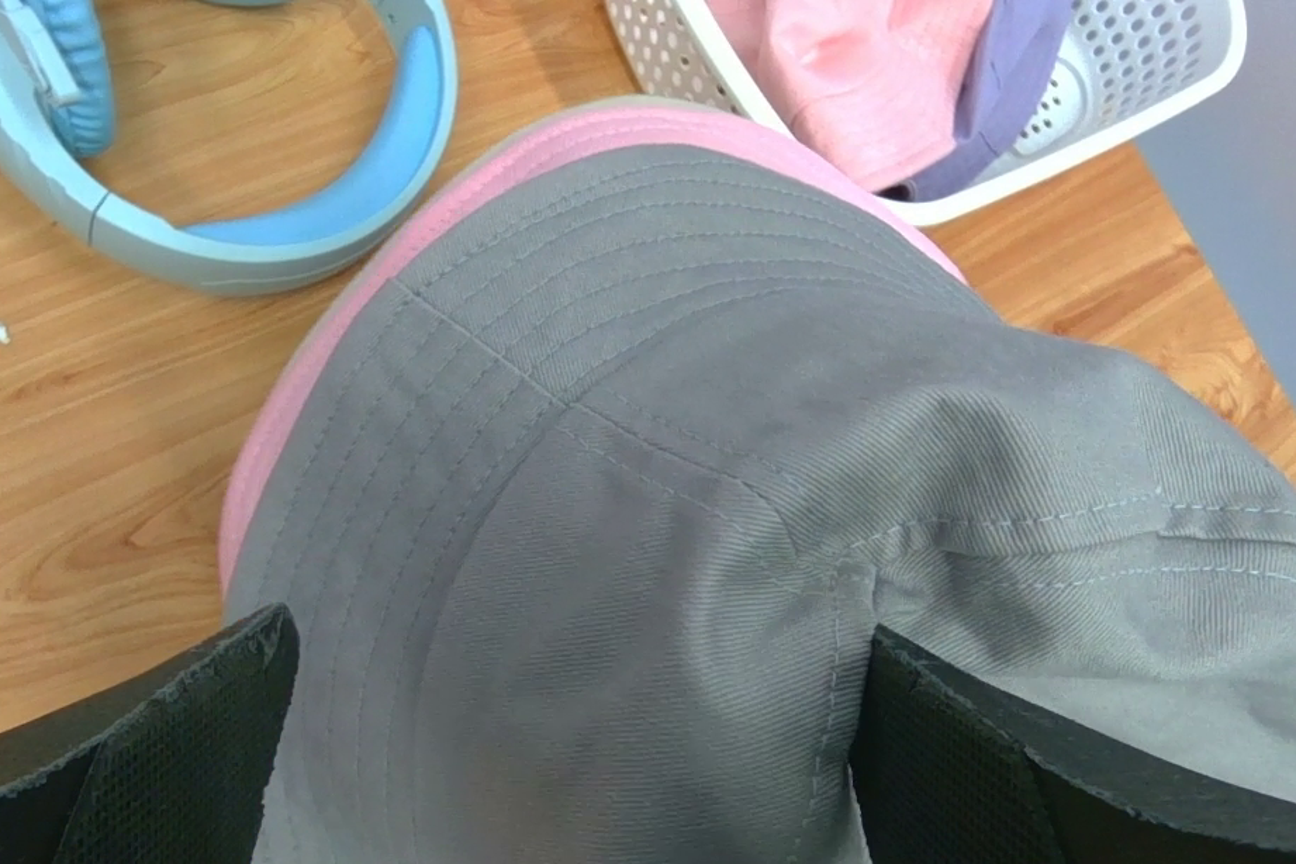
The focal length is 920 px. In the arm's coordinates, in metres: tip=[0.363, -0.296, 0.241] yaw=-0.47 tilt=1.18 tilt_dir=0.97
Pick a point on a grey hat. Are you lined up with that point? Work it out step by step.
Grey hat: pixel (674, 445)
Where the gripper would land if lowered vertically: (561, 631)
Gap right in the picture ≈ 0.013 m
Gap up in the picture ≈ 0.027 m
Picture right, in the arm's axes = (cos(yaw), sin(yaw)) = (cos(-0.47), sin(-0.47)) = (0.892, -0.453)
Picture up, in the arm's axes = (-sin(yaw), cos(yaw)) = (0.453, 0.892)
Move = gap right × picture right + gap up × picture up = 0.013 × (0.892, -0.453) + 0.027 × (0.453, 0.892) = (0.024, 0.018) m
New position = tip + move = (0.363, -0.296) + (0.024, 0.018) = (0.387, -0.278) m
Distance to move = √(0.024² + 0.018²) = 0.030 m
Lined up (within 0.02 m)? 0.030 ≥ 0.02, so no
